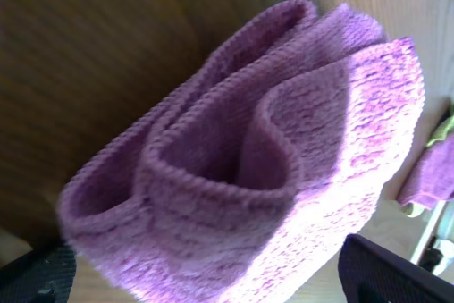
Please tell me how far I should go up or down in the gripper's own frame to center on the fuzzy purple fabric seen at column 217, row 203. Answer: Up: 2.9 cm.
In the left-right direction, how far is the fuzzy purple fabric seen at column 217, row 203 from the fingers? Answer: Right: 0.5 cm.
